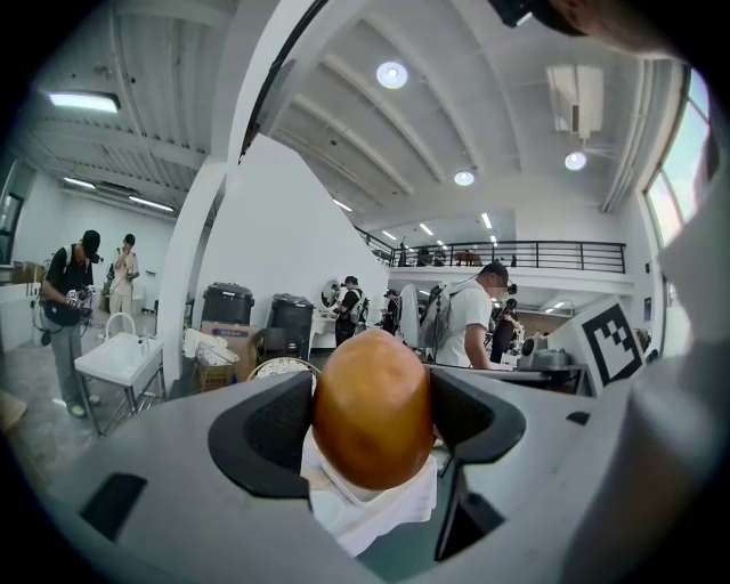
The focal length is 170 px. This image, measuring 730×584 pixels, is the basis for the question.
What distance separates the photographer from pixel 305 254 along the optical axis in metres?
2.932

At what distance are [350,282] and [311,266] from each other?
3.001 ft

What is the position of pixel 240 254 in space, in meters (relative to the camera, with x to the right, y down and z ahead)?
(-1.898, -0.517, 2.202)

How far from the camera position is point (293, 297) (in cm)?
229.2

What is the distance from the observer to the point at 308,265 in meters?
2.998

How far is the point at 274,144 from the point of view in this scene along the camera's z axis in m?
2.266

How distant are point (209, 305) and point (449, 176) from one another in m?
7.408

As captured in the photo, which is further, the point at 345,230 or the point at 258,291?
the point at 345,230

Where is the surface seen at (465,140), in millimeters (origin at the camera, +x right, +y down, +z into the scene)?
(2665, -4045, 3425)

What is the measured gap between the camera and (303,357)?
2309 millimetres

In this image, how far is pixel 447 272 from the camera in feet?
16.883

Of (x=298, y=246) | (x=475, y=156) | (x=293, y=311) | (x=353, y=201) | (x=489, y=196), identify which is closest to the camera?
(x=293, y=311)

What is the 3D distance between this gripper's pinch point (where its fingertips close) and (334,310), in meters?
3.250

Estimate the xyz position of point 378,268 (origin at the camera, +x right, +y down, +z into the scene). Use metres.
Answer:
(0.262, -0.527, 4.288)

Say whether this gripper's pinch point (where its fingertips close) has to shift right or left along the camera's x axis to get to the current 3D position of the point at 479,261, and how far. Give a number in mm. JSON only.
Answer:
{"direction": "right", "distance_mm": 3756}

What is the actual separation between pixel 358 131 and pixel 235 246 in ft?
16.622

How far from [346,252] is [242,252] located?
6.471ft

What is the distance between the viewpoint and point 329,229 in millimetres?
3240

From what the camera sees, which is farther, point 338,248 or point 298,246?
point 338,248

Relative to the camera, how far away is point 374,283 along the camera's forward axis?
4.229 m

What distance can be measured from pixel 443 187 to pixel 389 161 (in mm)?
2250

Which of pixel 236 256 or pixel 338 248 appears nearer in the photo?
pixel 236 256

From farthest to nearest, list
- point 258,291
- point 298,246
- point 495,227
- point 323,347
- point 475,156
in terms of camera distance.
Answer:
point 495,227 → point 475,156 → point 323,347 → point 298,246 → point 258,291

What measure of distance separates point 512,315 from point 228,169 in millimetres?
4986

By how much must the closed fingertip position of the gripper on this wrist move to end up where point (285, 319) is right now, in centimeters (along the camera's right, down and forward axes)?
(-105.1, 33.5, 194.8)

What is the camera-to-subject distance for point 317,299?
3.172 metres

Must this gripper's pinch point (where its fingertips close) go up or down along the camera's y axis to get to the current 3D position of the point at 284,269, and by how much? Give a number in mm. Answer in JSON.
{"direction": "up", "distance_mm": 384}
